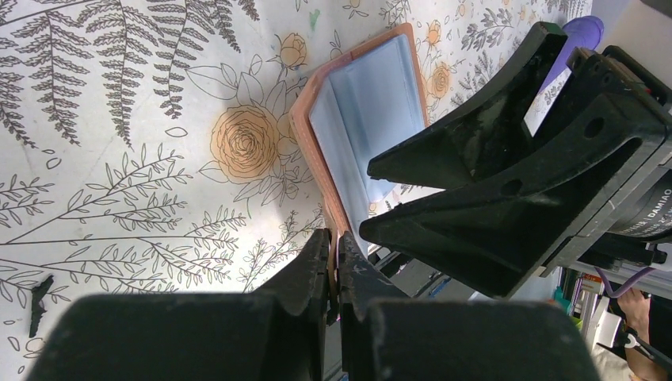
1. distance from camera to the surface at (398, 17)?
238 millimeters
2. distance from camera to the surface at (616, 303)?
1199 millimeters
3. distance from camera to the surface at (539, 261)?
145 millimeters
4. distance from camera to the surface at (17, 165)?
119 millimeters
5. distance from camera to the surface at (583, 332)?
1164 millimeters
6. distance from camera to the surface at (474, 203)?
141 millimeters
